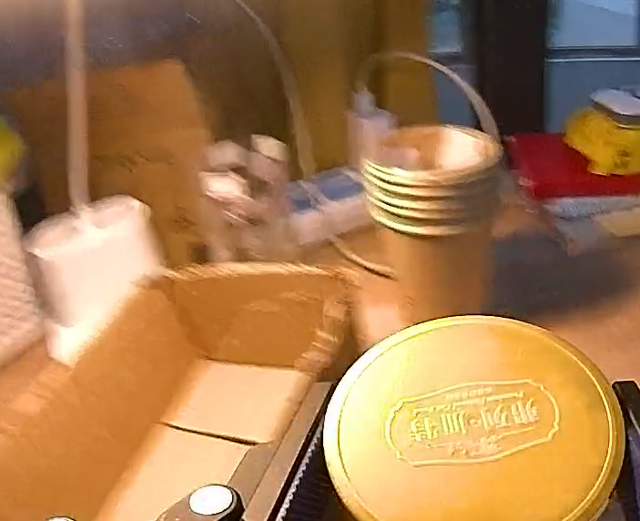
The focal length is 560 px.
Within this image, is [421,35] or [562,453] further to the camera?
[421,35]

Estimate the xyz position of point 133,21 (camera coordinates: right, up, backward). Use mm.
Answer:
(-169, 194, -428)

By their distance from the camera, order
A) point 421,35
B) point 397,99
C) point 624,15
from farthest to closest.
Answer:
point 624,15 → point 397,99 → point 421,35

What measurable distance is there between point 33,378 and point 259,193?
20.8cm

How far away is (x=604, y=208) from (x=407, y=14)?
9.05 inches

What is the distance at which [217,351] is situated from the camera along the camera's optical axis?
1.090 ft

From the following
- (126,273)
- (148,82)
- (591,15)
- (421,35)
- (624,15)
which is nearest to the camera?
(148,82)

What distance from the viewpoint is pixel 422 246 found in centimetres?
28.9

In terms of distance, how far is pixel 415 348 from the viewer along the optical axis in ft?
0.376

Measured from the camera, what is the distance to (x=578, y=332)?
1.010 feet

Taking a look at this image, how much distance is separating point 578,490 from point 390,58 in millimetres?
432

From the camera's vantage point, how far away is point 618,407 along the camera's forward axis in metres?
0.092

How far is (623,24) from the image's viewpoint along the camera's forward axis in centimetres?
190.9

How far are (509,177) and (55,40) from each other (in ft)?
1.461

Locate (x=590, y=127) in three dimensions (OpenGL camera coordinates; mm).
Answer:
(218, 112, -413)

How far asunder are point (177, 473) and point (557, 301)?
25.2 cm

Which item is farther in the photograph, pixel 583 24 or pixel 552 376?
pixel 583 24

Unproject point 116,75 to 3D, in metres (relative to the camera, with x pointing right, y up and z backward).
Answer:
(-0.139, 0.116, -0.339)

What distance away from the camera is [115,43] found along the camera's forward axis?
0.434 meters

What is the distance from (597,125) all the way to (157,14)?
0.378m

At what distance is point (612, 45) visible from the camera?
193.9 cm

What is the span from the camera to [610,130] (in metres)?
0.387
